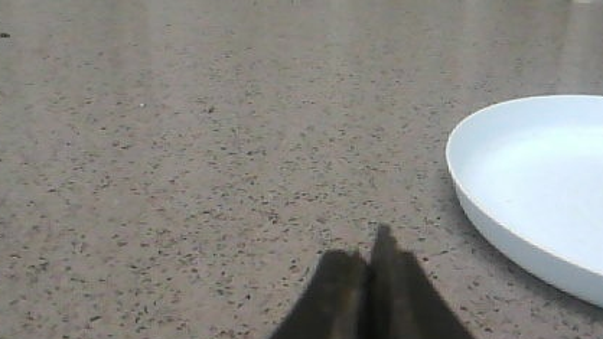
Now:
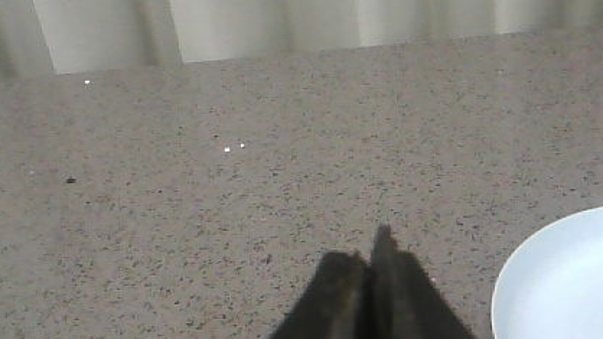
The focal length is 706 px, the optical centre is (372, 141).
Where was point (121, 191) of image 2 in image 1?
[58, 48]
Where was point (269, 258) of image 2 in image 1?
[210, 108]
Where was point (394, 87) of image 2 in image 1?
[360, 17]
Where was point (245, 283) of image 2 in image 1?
[182, 122]
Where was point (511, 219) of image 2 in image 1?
[469, 110]
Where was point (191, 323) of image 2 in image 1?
[116, 142]
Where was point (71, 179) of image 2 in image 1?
[4, 34]
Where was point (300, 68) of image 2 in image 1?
out of view
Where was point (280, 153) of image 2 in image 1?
[235, 43]
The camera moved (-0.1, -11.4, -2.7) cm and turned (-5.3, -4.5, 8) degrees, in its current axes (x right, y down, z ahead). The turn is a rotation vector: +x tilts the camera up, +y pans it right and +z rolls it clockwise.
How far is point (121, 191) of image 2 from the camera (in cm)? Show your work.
Same point in image 1: (58, 48)
Lens distortion: small
Corrected for the turn = (58, 48) rotated by (5.3, 4.5, -8) degrees = (104, 25)
Shift in y = 25 − 191 = -166 px
Pixels from centre = 25 − 141 = -116 px
Depth = (focal length × move down − pixels from centre × move ahead) ÷ shift = (706 × (-11.4) − (-116) × (-2.7)) ÷ (-166) = (-8048.4 − 313.2) ÷ (-166) = -8361.6 ÷ (-166) = 50.4 cm
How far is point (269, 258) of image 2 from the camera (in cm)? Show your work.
Same point in image 1: (210, 108)
Lens distortion: small
Corrected for the turn = (210, 108) rotated by (5.3, 4.5, -8) degrees = (259, 62)
Shift in y = 62 − 258 = -196 px
Pixels from centre = 62 − 141 = -79 px
Depth = (focal length × move down − pixels from centre × move ahead) ÷ shift = (706 × (-11.4) − (-79) × (-2.7)) ÷ (-196) = (-8048.4 − 213.3) ÷ (-196) = -8261.7 ÷ (-196) = 42.2 cm
